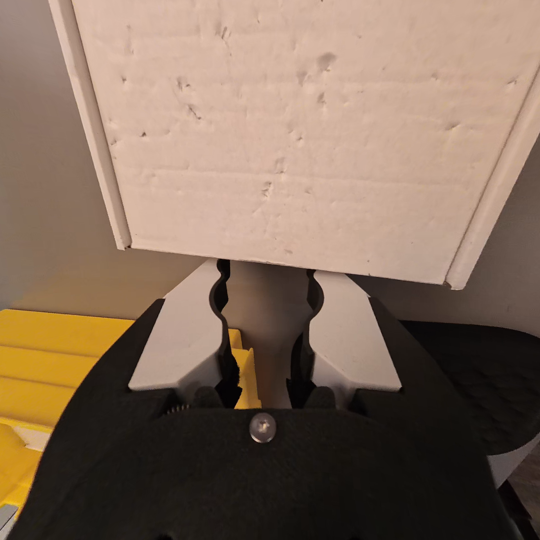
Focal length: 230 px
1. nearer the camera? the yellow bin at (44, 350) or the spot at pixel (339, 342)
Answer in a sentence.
Between the spot at pixel (339, 342) and the yellow bin at (44, 350), the nearer to the camera turns out to be the spot at pixel (339, 342).
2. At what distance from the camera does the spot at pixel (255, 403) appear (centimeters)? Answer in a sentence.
The z-distance from the camera to the spot at pixel (255, 403) is 18.1cm.
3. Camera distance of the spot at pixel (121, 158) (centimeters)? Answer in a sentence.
Seen from the camera, the spot at pixel (121, 158) lies at a depth of 9.5cm.
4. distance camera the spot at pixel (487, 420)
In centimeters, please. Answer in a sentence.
The distance between the lens and the spot at pixel (487, 420) is 16.6cm.
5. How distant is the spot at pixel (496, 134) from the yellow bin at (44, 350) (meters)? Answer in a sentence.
The estimated distance from the spot at pixel (496, 134) to the yellow bin at (44, 350) is 0.290m.
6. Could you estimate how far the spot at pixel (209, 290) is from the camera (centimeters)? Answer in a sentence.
Looking through the camera, the spot at pixel (209, 290) is about 9.7cm away.
